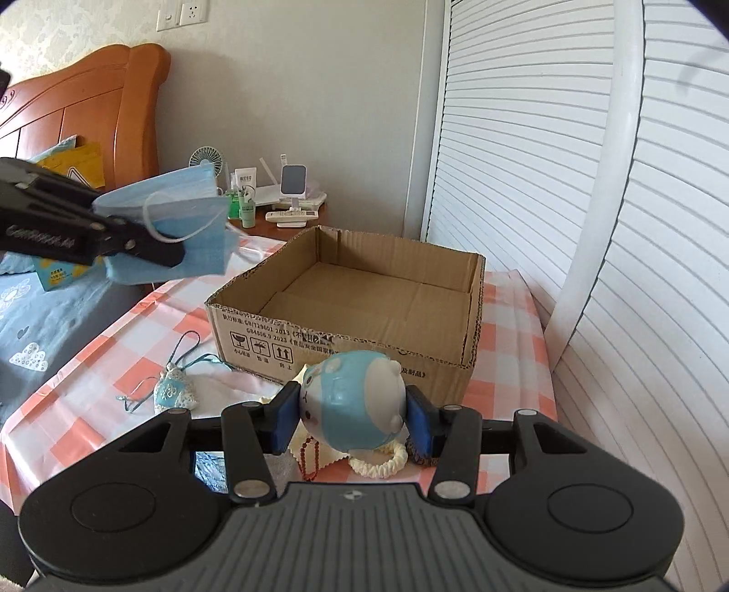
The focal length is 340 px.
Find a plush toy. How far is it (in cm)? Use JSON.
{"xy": [353, 405], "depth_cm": 11.6}
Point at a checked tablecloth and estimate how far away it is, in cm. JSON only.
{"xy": [137, 328], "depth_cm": 39.0}
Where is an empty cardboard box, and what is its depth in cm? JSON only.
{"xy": [365, 292], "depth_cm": 46.4}
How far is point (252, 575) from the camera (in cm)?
3.6
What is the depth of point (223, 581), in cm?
3.4
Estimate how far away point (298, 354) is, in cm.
30.0
